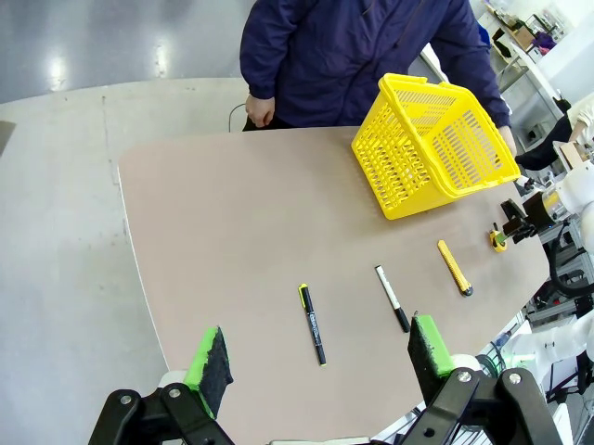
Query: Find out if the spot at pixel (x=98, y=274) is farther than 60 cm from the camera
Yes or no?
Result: yes
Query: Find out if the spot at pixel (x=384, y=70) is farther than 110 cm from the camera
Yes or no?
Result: no
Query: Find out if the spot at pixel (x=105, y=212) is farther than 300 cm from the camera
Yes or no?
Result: no
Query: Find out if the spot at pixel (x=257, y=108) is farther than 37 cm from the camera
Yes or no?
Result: yes
